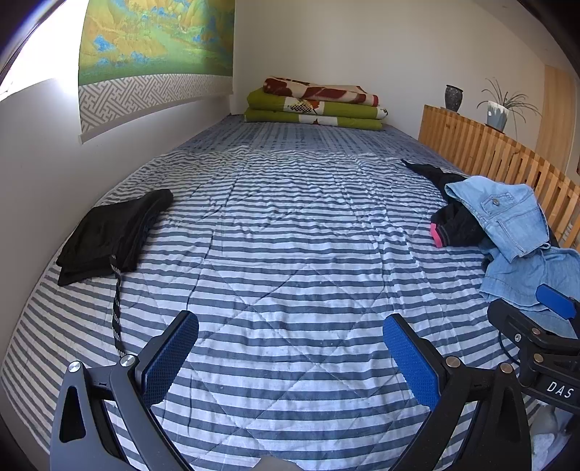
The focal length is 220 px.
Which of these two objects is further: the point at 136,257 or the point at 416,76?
the point at 416,76

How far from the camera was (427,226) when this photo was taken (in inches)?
15.12

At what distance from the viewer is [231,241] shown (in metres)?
0.343

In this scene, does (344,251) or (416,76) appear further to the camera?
(416,76)

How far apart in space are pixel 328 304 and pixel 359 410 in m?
0.134

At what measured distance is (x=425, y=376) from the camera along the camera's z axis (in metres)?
0.061

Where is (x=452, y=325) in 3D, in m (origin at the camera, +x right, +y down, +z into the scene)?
(0.215, 0.107, 0.226)

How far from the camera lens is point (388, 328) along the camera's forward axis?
102 mm

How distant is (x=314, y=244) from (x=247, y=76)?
5.702 feet

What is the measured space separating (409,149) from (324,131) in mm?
461

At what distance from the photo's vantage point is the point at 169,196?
0.433 meters

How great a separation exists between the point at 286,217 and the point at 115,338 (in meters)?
0.340

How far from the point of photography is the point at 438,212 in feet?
1.320

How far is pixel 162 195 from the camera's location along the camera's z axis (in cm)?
40.7

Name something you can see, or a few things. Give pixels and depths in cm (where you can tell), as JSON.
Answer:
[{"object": "hanging painting", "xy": [156, 40]}, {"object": "striped quilt", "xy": [283, 254], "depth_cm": 32.6}]

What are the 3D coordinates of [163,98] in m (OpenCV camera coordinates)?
(-0.500, -0.575, 0.611)

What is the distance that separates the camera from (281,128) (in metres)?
1.097

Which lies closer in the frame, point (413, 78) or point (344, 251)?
point (344, 251)
